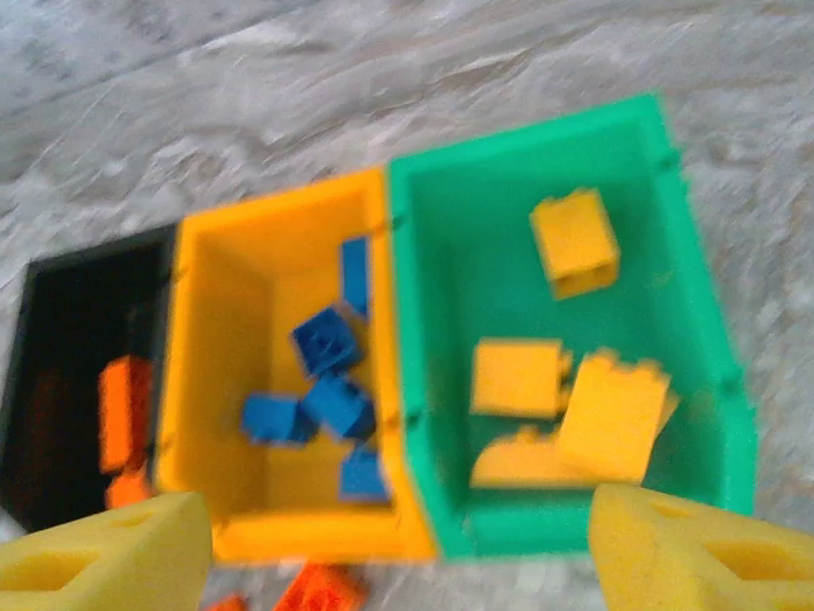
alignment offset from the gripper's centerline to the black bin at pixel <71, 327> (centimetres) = 20.8 to the left and 8.3 down
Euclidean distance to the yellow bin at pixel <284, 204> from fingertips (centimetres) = 20.7
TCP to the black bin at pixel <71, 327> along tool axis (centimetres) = 23.6
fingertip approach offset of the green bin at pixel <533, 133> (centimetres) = 17.4
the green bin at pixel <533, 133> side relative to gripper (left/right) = right
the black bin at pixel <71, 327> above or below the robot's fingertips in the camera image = above
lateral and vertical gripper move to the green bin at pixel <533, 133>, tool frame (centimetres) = 6.1 to the right and 4.3 up
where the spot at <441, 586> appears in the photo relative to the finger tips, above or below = below
